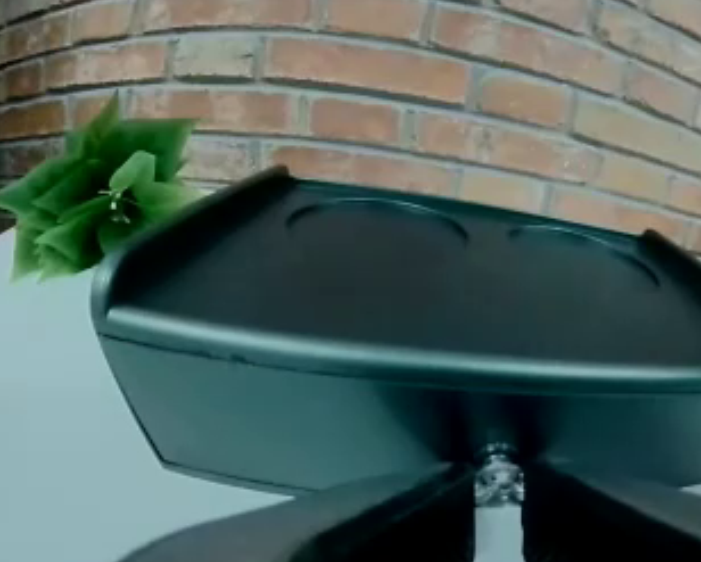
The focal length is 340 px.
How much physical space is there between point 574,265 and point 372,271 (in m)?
0.086

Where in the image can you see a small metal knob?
(497, 476)

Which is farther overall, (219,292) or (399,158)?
(399,158)

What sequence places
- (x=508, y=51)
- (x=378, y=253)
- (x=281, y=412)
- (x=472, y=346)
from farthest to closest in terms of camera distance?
(x=508, y=51) > (x=378, y=253) > (x=281, y=412) > (x=472, y=346)

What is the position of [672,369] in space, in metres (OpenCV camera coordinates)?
(0.098, 0.029, 0.073)

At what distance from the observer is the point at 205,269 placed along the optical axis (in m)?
0.135

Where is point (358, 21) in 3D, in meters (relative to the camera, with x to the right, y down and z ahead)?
(-0.013, -0.273, 0.335)

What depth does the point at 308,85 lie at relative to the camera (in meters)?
0.376

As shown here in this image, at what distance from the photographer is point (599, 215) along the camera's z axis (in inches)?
14.31

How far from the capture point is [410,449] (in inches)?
4.17

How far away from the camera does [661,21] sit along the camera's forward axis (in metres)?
0.237

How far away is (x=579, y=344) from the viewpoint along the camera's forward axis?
8.8 centimetres

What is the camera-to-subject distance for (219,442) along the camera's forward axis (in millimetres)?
131

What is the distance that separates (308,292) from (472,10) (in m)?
0.366

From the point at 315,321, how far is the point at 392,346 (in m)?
0.025

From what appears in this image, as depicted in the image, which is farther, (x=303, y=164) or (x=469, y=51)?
(x=303, y=164)

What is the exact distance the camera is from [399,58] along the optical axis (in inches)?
13.49

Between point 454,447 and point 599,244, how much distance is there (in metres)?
0.131
